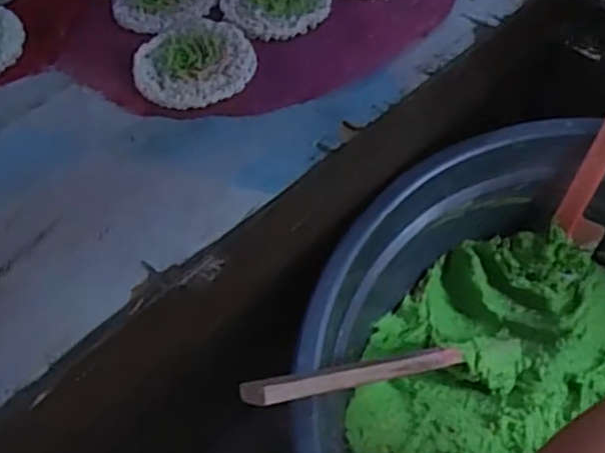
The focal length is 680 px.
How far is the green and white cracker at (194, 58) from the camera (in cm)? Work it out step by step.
Endpoints: (132, 63), (257, 63)
Real size ≈ 8.6 cm
Size in pixels = 257 - 132 = 125 px
Depth = focal length * real size / size in pixels = 680 * 8.6 / 125 = 46.8 cm
